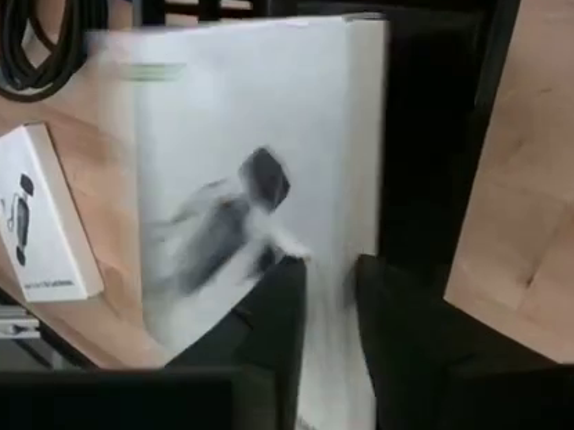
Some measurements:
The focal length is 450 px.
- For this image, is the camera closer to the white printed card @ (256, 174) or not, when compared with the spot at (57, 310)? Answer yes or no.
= yes
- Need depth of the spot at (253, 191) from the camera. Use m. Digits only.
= 0.109
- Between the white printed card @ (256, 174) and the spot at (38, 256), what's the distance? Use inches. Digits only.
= 10.7
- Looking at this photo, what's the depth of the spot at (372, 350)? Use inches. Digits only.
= 3.6
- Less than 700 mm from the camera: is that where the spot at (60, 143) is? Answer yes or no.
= yes
